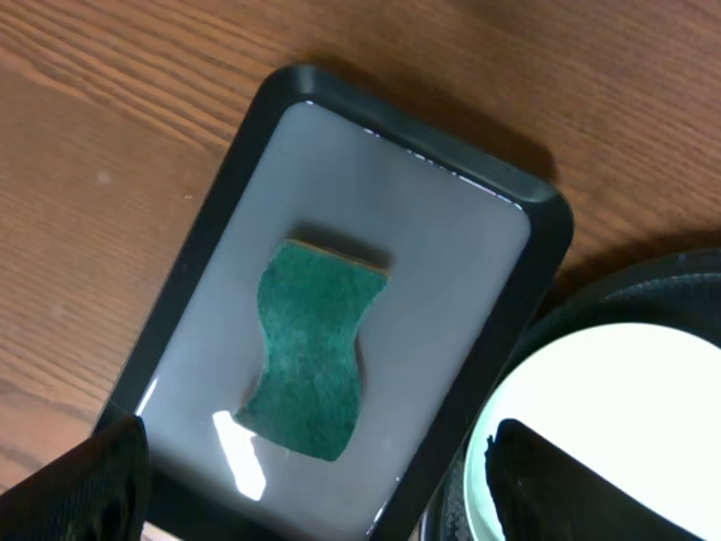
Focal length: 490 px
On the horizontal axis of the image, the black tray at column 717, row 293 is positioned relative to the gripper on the right.
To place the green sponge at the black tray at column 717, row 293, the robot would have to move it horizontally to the right in the image.
